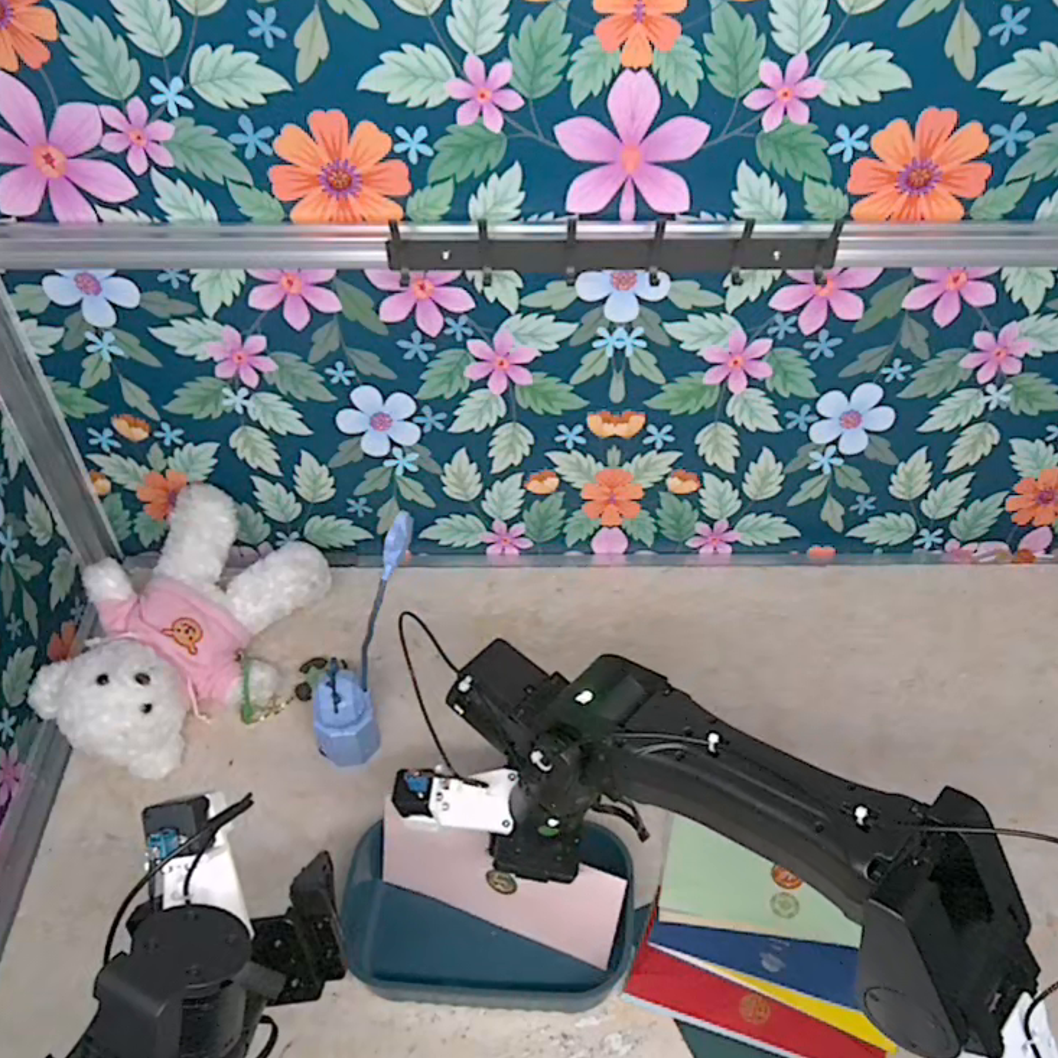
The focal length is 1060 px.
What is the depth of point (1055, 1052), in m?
0.613
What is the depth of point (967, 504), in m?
1.207
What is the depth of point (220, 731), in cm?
107.5
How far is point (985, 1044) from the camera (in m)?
0.568
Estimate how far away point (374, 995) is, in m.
0.896
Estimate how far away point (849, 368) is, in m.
1.074
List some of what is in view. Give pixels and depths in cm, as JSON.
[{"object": "dark blue envelope", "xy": [839, 970], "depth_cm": 91.2}, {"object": "red envelope", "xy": [666, 982], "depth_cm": 91.6}, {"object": "white teddy bear pink shirt", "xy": [171, 650], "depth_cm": 104.2}, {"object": "metal hook rail", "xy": [657, 253], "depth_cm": 93.2}]
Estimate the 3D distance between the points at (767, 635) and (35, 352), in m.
0.810
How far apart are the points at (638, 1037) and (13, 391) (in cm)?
85.8
